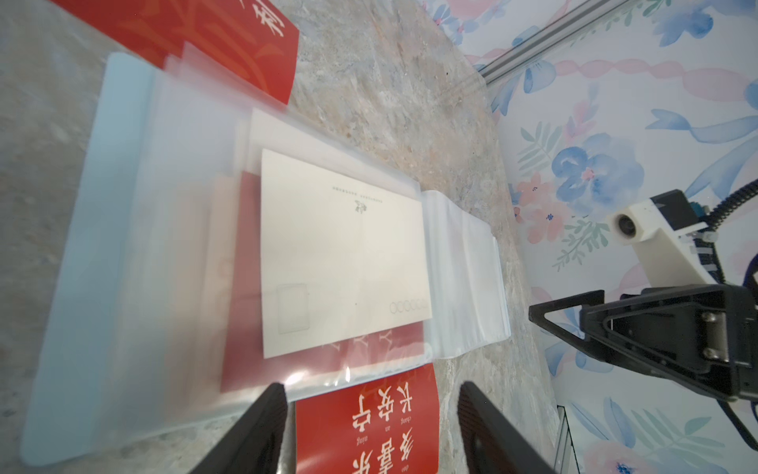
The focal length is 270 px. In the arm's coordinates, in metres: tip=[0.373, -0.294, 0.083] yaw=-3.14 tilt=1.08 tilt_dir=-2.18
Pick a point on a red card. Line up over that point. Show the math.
Red card: pixel (369, 427)
Going straight down, the gripper lands at: (300, 379)
Error right in the image ~ 0.067 m
Error up in the image ~ -0.033 m
Image right, in the arm's axes = (cos(yaw), sin(yaw)) = (cos(-3.14), sin(-3.14)) = (-1.000, -0.002)
Image up, in the arm's axes = (-sin(yaw), cos(yaw)) = (0.002, -1.000)
Move = error right * image right + error up * image up = 0.067 * (-1.000, -0.002) + (-0.033) * (0.002, -1.000) = (-0.067, 0.033) m
Target = tip + move = (0.373, -0.294) + (-0.067, 0.033) = (0.306, -0.261) m
Length of the move = sqrt((-0.067)**2 + 0.033**2) = 0.075 m
Lined up before the move (within 0.02 m)? 0.075 >= 0.02, so no
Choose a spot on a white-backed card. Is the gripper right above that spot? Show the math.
White-backed card: pixel (343, 249)
Going straight down, the gripper lands at: (300, 379)
Error right in the image ~ 0.021 m
Error up in the image ~ 0.065 m
Image right, in the arm's axes = (cos(yaw), sin(yaw)) = (cos(-3.14), sin(-3.14)) = (-1.000, -0.002)
Image up, in the arm's axes = (-sin(yaw), cos(yaw)) = (0.002, -1.000)
Move = error right * image right + error up * image up = 0.021 * (-1.000, -0.002) + 0.065 * (0.002, -1.000) = (-0.021, -0.065) m
Target = tip + move = (0.373, -0.294) + (-0.021, -0.065) = (0.352, -0.359) m
Length of the move = sqrt((-0.021)**2 + (-0.065)**2) = 0.068 m
Lined up (within 0.02 m)? 0.068 >= 0.02, so no
